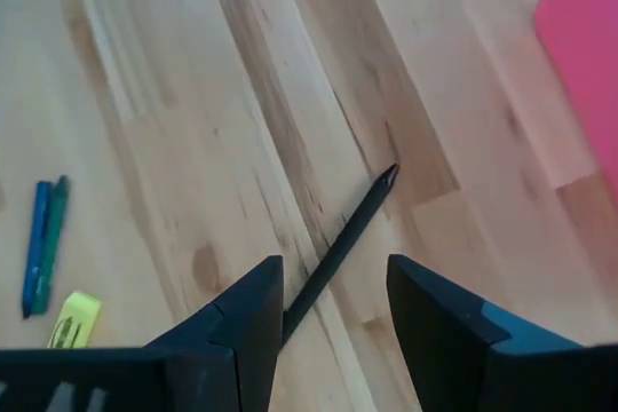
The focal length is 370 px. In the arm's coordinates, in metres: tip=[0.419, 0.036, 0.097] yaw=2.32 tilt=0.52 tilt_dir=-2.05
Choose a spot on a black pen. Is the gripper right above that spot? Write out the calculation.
Black pen: at (346, 243)
Going straight down, the gripper lands at: (357, 263)
Error right in the image ≈ -0.006 m
Error up in the image ≈ 0.011 m
Image right, in the arm's axes = (cos(yaw), sin(yaw)) = (cos(2.32), sin(2.32)) = (-0.681, 0.732)
Image up, in the arm's axes = (-sin(yaw), cos(yaw)) = (-0.732, -0.681)
Move = error right × image right + error up × image up = -0.006 × (-0.681, 0.732) + 0.011 × (-0.732, -0.681) = (-0.004, -0.012) m
Target = tip + move = (0.419, 0.036) + (-0.004, -0.012) = (0.415, 0.024) m
Distance to move = √((-0.004)² + (-0.012)²) = 0.013 m
Lined up (within 0.02 m)? 0.013 < 0.02, so yes
